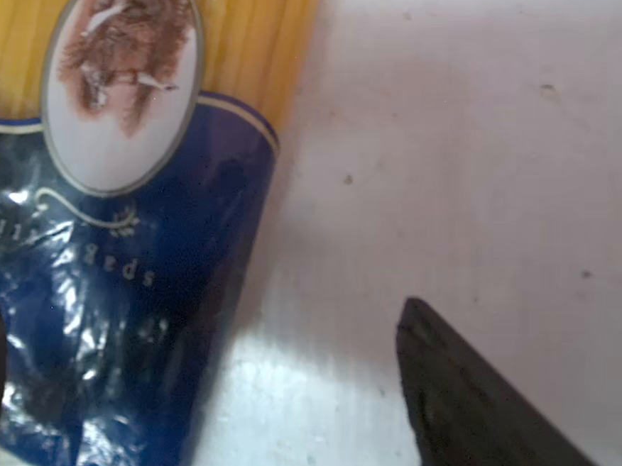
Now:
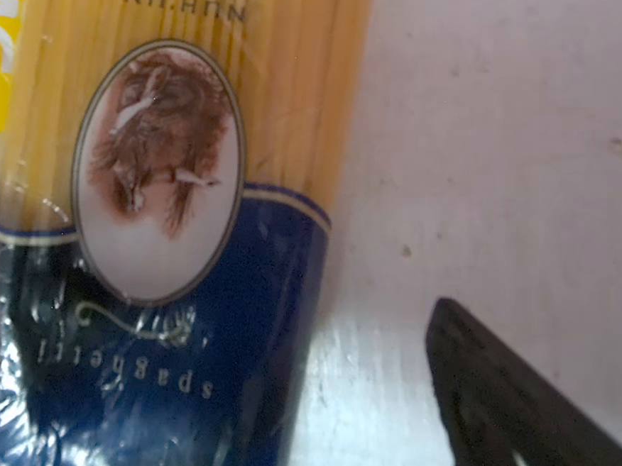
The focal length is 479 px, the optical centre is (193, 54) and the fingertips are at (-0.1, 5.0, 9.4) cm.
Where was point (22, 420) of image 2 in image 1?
out of view
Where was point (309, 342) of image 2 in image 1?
[249, 250]
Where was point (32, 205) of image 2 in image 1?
[4, 96]
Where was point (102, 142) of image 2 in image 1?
[73, 42]
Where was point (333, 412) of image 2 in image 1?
[267, 324]
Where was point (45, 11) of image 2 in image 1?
out of view
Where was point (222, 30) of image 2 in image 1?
out of view
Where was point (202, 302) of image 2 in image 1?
[152, 196]
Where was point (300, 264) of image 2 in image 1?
[247, 173]
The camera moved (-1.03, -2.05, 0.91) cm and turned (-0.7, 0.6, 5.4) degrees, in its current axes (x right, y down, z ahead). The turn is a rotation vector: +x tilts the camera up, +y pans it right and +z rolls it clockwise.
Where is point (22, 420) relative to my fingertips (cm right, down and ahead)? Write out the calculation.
Same point in image 1: out of view, so can't triangulate
Depth by eye ≈ 11.2 cm
Right of the camera ≈ -4.0 cm
Down from the camera ≈ 8.1 cm
From the fingertips = (right, down, depth) − fingertips = (-4.0, 8.1, 11.2) − (-0.1, 5.0, 9.4) = (-3.9, 3.1, 1.8) cm
Between the fingers? no
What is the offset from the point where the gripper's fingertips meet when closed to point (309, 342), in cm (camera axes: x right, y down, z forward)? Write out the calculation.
Same point in image 1: (249, 250)
Lens distortion: small
Corrected for the turn = (249, 250) rotated by (0.7, -0.6, -5.4) degrees = (261, 237)
Disparity in y = 237 − 342 = -105 px
Pixels from centre = 237 − 54 = 183 px
Depth = (focal length × move down − pixels from centre × move ahead) / disparity = (479 × (-2.05) − 183 × 0.91) / (-105) = (-981.95 − 166.53) / (-105) = -1148.48 / (-105) = 10.9 cm
Right of the camera ≈ 2.7 cm
Down from the camera ≈ 6.1 cm
From the fingertips = (right, down, depth) − fingertips = (2.7, 6.1, 10.9) − (-0.1, 5.0, 9.4) = (2.8, 1.1, 1.5) cm
Between the fingers? maybe
